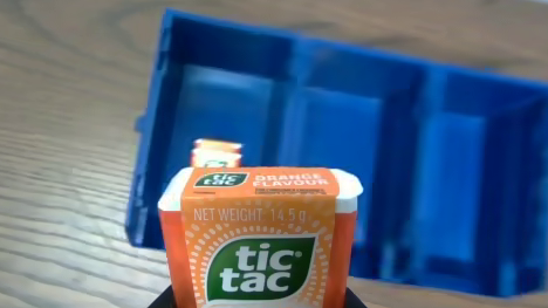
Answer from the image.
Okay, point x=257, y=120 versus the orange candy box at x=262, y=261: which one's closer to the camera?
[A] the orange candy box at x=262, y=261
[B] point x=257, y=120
A
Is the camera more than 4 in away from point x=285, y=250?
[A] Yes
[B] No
B
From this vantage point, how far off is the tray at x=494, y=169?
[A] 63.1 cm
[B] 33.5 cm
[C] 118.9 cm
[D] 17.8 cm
B
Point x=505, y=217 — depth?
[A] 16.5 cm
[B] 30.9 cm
B
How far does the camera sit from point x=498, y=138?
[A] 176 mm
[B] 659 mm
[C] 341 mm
C
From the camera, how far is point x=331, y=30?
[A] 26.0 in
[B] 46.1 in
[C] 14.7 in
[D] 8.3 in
C
